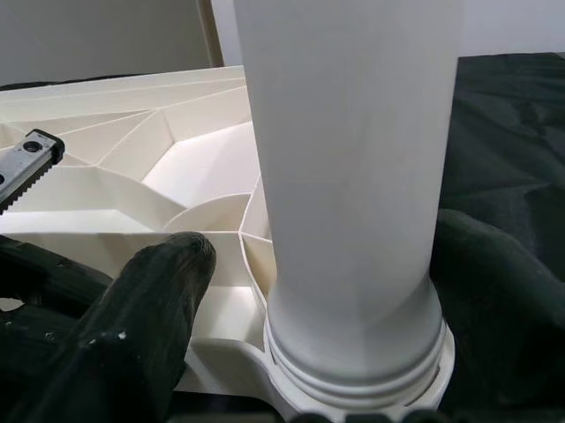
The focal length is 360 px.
**Question:** How far back from the lens is pixel (335, 227)? Round it.
**Answer:** 6 cm.

**Question:** At what distance from the camera does pixel (318, 239) appear? Round it.
**Answer:** 7 cm.

**Question:** Say the depth of pixel (292, 307). Round it.
**Answer:** 8 cm.

**Question:** How much distance separates the camera from pixel (164, 277)? Round it.
**Answer:** 7 cm.

**Question:** Camera distance of pixel (270, 124)? Round it.
**Answer:** 6 cm.

**Question:** For this image, determine the depth of pixel (162, 319). Round it.
**Answer:** 7 cm.

